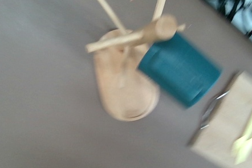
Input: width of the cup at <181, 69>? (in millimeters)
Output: 66 millimeters.
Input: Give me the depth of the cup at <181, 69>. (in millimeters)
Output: 278 millimeters.
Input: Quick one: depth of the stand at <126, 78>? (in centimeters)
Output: 52.3 centimeters.
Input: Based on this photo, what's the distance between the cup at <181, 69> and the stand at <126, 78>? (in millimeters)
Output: 255 millimeters.
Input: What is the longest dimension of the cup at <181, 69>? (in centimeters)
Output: 9.3 centimeters.
